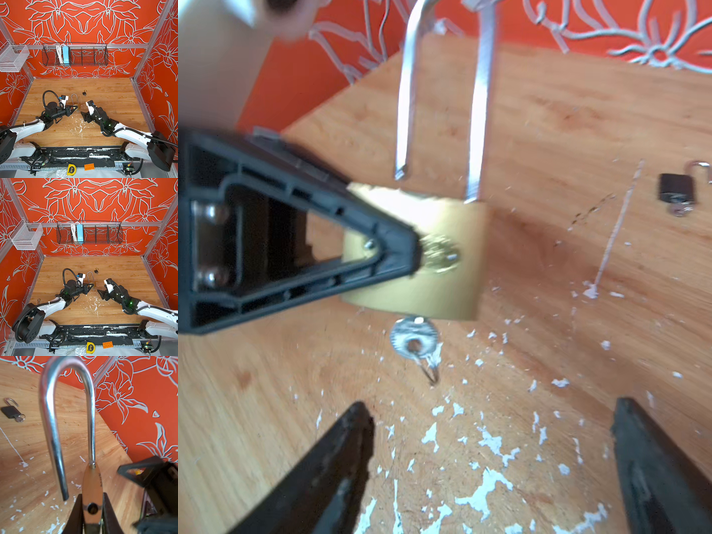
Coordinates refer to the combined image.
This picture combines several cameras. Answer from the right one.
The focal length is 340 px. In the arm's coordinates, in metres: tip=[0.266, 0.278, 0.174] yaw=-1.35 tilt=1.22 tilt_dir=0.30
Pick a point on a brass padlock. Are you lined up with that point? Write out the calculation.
Brass padlock: at (456, 225)
Spot straight below the gripper: (540, 492)
Error right in the image ~ -0.010 m
Error up in the image ~ 0.060 m
Image right, in the arm's axes = (cos(yaw), sin(yaw)) = (cos(-1.35), sin(-1.35)) = (0.219, -0.976)
Image up, in the arm's axes = (-sin(yaw), cos(yaw)) = (0.976, 0.219)
Move = error right * image right + error up * image up = -0.010 * (0.219, -0.976) + 0.060 * (0.976, 0.219) = (0.056, 0.023) m
Target = tip + move = (0.266, 0.278) + (0.056, 0.023) = (0.322, 0.301) m
Length of the move = sqrt(0.056**2 + 0.023**2) = 0.061 m
Lined up (within 0.02 m)? 0.061 >= 0.02, so no
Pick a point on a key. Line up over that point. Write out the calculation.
Key: at (415, 340)
Spot straight below the gripper: (540, 492)
Error right in the image ~ -0.037 m
Error up in the image ~ 0.036 m
Image right, in the arm's axes = (cos(yaw), sin(yaw)) = (cos(-1.35), sin(-1.35)) = (0.219, -0.976)
Image up, in the arm's axes = (-sin(yaw), cos(yaw)) = (0.976, 0.219)
Move = error right * image right + error up * image up = -0.037 * (0.219, -0.976) + 0.036 * (0.976, 0.219) = (0.027, 0.044) m
Target = tip + move = (0.266, 0.278) + (0.027, 0.044) = (0.293, 0.322) m
Length of the move = sqrt(0.027**2 + 0.044**2) = 0.052 m
Already lined up (within 0.02 m)? 0.052 >= 0.02, so no
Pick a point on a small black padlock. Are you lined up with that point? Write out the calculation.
Small black padlock: at (676, 187)
Spot straight below the gripper: (540, 492)
Error right in the image ~ 0.158 m
Error up in the image ~ 0.220 m
Image right, in the arm's axes = (cos(yaw), sin(yaw)) = (cos(-1.35), sin(-1.35)) = (0.219, -0.976)
Image up, in the arm's axes = (-sin(yaw), cos(yaw)) = (0.976, 0.219)
Move = error right * image right + error up * image up = 0.158 * (0.219, -0.976) + 0.220 * (0.976, 0.219) = (0.249, -0.106) m
Target = tip + move = (0.266, 0.278) + (0.249, -0.106) = (0.515, 0.172) m
Length of the move = sqrt(0.249**2 + (-0.106)**2) = 0.271 m
Lined up (within 0.02 m)? 0.271 >= 0.02, so no
